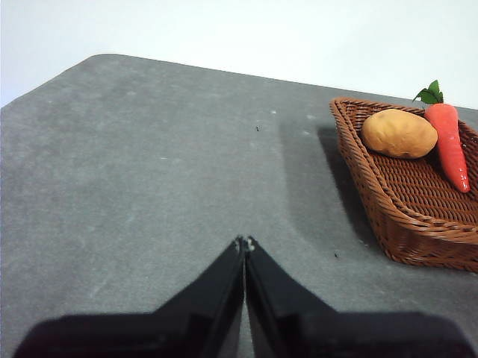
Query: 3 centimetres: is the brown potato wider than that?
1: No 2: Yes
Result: 2
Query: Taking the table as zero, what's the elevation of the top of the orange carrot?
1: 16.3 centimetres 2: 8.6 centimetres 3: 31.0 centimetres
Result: 2
